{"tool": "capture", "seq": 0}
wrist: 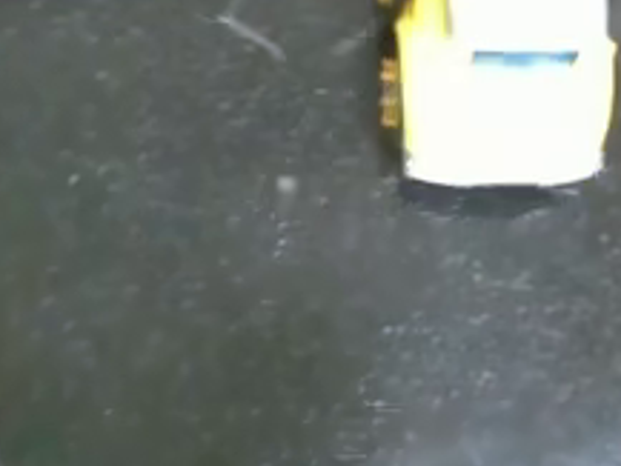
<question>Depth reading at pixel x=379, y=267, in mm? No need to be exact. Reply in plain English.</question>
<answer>Pixel x=379, y=267 has a depth from the camera of 279 millimeters.</answer>
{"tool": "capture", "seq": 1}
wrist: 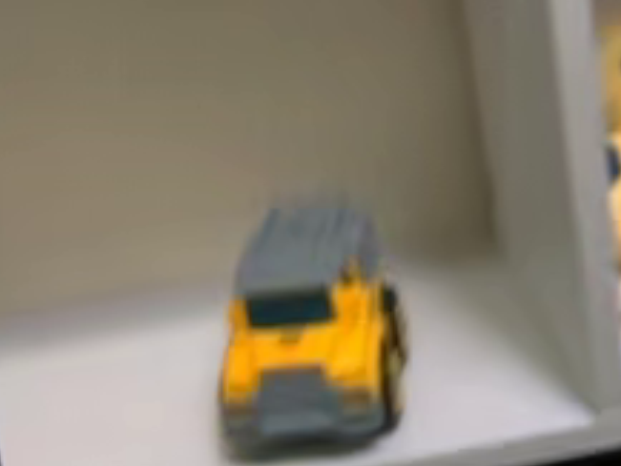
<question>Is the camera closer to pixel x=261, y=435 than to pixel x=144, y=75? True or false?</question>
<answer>true</answer>
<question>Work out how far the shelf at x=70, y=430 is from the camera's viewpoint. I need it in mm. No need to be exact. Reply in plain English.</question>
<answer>The shelf at x=70, y=430 appears at a camera distance of 388 millimeters.</answer>
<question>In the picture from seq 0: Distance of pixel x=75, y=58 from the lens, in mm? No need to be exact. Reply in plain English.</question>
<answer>In camera coordinates, pixel x=75, y=58 has a depth of 299 millimeters.</answer>
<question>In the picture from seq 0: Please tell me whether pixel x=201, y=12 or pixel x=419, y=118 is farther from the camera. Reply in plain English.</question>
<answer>Of pixel x=201, y=12 and pixel x=419, y=118, the more remote from the camera is pixel x=201, y=12.</answer>
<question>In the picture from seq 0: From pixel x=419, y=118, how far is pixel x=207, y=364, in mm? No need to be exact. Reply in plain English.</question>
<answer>distance from pixel x=419, y=118 to pixel x=207, y=364 is roughly 92 millimeters</answer>
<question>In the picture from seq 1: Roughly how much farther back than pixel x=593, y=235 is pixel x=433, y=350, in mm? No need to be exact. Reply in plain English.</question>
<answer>The depth gap between pixel x=593, y=235 and the farther pixel x=433, y=350 is 81 millimeters.</answer>
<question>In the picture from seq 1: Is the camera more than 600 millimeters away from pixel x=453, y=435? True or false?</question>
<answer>false</answer>
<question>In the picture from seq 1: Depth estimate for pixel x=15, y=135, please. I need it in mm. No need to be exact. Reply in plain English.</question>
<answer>From the lens, pixel x=15, y=135 is about 483 millimeters away.</answer>
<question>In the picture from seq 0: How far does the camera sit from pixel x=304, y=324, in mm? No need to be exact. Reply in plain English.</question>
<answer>Pixel x=304, y=324 lies at roughly 274 millimeters from the camera.</answer>
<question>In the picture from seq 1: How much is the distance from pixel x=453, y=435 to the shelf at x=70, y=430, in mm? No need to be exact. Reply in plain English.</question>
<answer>The real-world distance between pixel x=453, y=435 and the shelf at x=70, y=430 is approximately 159 millimeters.</answer>
